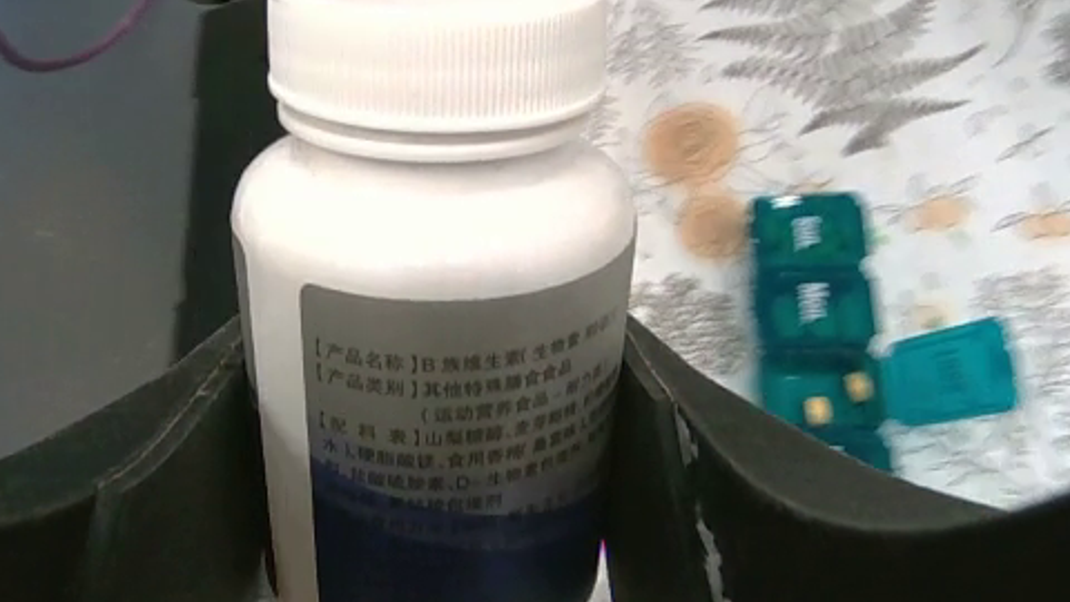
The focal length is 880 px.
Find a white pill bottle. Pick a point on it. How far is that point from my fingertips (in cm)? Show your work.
Where the fingertips would meet: at (438, 323), depth ≈ 14.9 cm
White pill bottle: at (433, 232), depth ≈ 8.9 cm
Ahead = object depth − fingertip depth = 8.9 − 14.9 = -6.0 cm
Right of the fingertips ≈ 0.0 cm
Down from the fingertips ≈ -1.7 cm
Total distance = √(ahead² + right² + down²) = √((-6.0)² + 0.0² + (-1.7)²) = 6.2 cm
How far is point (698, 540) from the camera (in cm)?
8.1
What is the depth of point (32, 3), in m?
0.583
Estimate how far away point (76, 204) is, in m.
0.476
